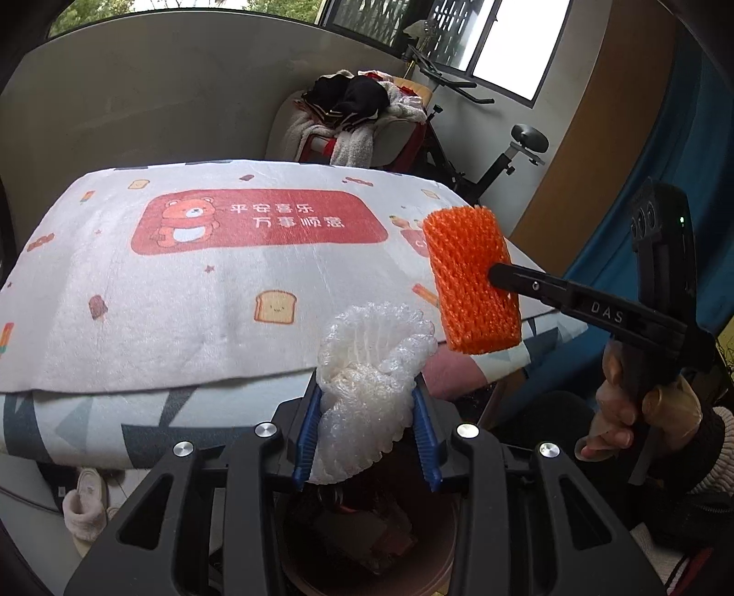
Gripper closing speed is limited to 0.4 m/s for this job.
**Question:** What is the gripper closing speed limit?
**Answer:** 0.4 m/s

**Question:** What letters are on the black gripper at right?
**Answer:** DAS

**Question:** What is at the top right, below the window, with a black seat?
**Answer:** It looks like an exercise bike.

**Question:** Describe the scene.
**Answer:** A gripper holds a white foam net over a round bin, in front of a table with a cartoon-printed cover. On the right, a hand holds a second black gripper with an orange foam net. Behind the table are a chair piled with clothes, an exercise bike and windows.

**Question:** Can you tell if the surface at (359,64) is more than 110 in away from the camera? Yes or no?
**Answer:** No.

